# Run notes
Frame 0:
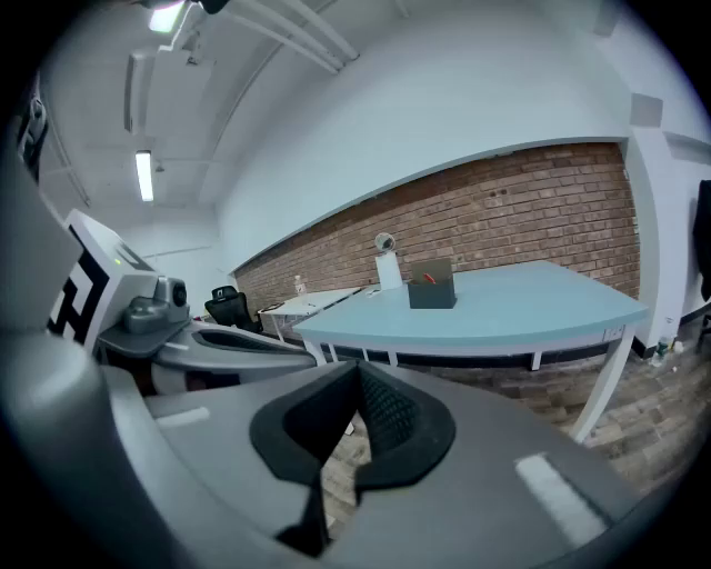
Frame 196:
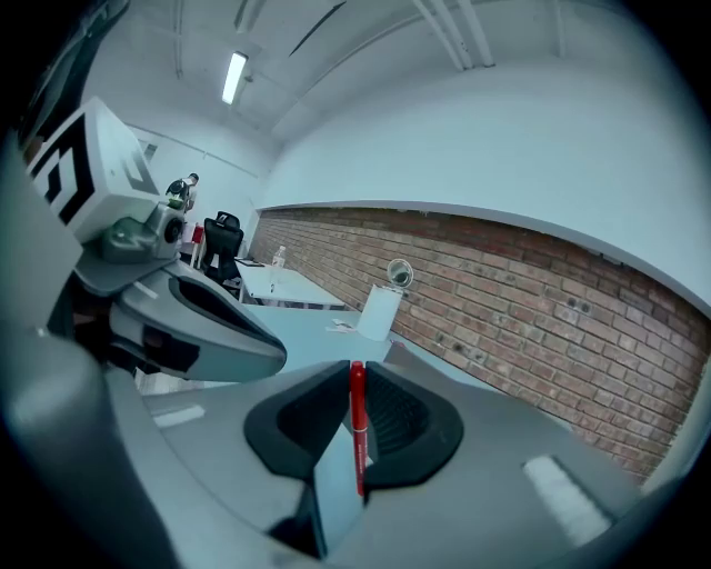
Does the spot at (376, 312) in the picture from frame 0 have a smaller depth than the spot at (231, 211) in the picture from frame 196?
yes
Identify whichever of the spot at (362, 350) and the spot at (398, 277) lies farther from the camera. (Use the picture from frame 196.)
spot at (398, 277)
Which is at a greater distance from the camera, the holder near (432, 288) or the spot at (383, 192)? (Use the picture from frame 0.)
spot at (383, 192)
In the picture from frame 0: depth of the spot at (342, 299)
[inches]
49.8
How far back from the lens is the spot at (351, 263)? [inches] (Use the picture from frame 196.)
44.3
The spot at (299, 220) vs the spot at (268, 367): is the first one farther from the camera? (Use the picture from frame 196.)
yes
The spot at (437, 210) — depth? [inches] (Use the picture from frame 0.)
37.9
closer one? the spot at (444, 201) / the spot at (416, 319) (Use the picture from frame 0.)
spot at (416, 319)
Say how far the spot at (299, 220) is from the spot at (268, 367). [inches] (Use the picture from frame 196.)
78.1
